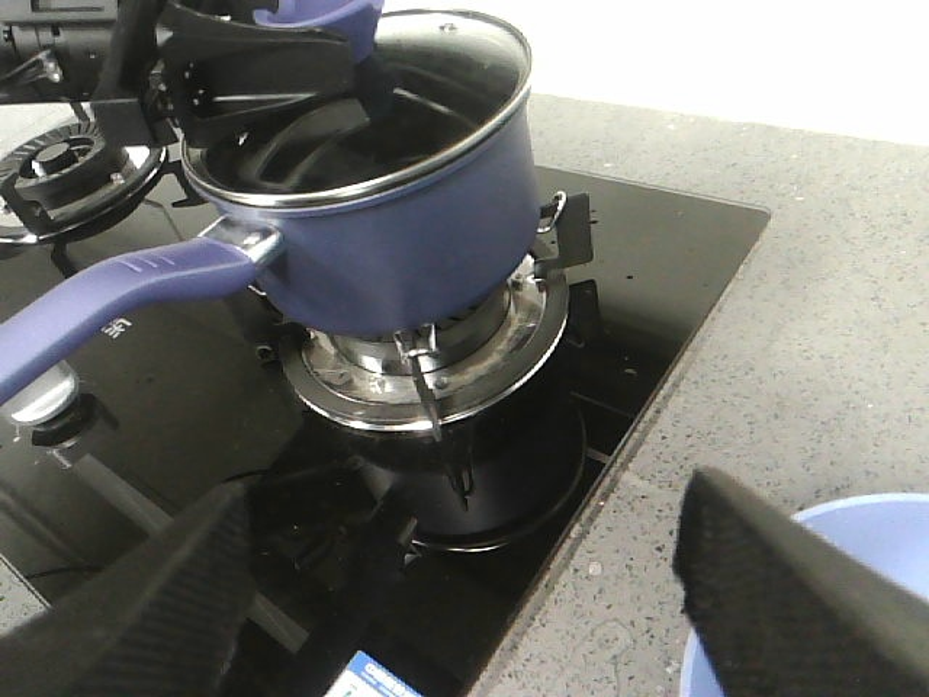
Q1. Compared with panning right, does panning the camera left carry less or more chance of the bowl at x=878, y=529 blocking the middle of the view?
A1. less

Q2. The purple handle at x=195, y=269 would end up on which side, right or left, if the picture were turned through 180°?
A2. right

